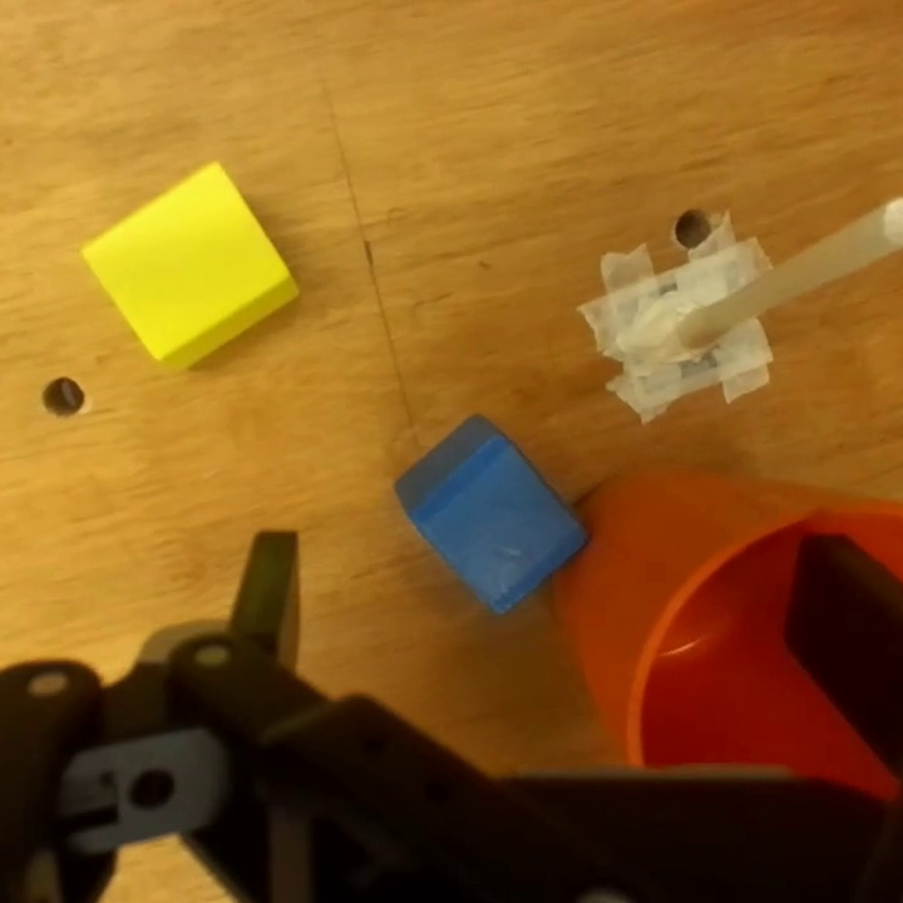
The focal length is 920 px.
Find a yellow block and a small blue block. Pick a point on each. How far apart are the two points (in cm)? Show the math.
Yellow block: at (190, 269), depth ≈ 19.0 cm
Small blue block: at (497, 514), depth ≈ 20.5 cm
Gap across the image ≈ 8.4 cm
Depth gap = 20.5 - 19.0 = 1.5 cm
Total distance = √(gap across the image² + depth gap²) = √(8.4² + 1.5²) = 8.5 cm
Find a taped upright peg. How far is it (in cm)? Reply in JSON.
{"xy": [792, 282], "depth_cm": 16.7}
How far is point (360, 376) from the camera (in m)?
0.23
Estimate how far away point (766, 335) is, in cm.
23.4
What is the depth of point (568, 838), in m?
0.08
